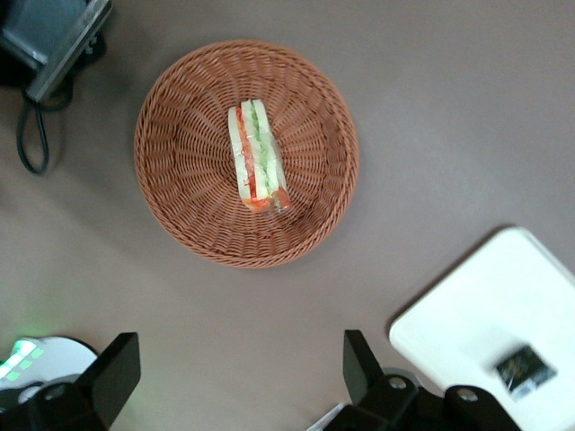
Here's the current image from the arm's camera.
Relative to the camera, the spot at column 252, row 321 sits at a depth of 58.5 cm.
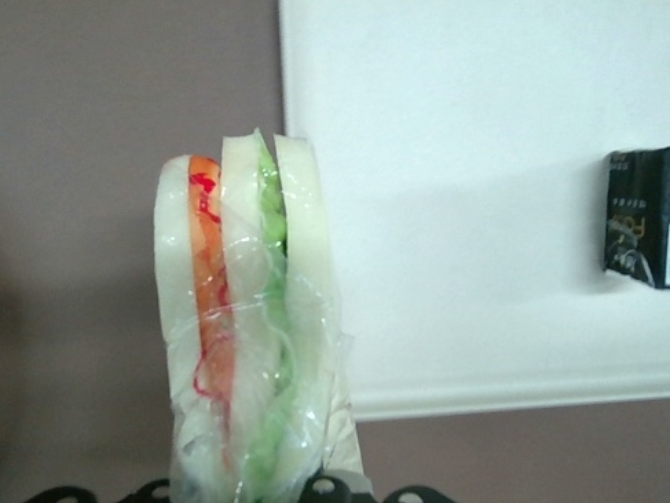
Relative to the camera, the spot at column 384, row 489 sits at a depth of 33.2 cm.
